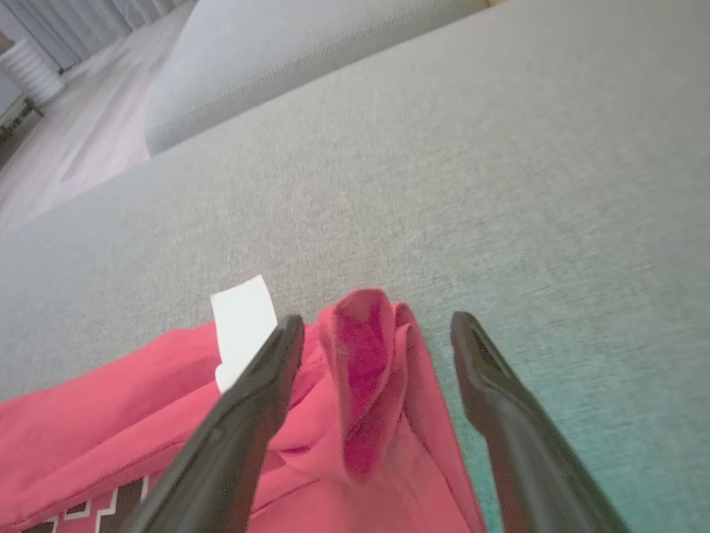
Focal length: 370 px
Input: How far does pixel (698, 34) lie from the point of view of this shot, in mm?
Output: Estimated at 215 millimetres.
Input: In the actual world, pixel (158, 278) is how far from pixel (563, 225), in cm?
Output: Estimated: 23.4 centimetres.
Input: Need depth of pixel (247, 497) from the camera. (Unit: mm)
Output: Maybe 68 millimetres.
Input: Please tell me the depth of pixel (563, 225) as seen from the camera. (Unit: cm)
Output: It's 16.3 centimetres away.
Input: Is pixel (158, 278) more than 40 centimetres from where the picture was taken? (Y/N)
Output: N
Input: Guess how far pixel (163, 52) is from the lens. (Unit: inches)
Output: Around 92.3 inches.
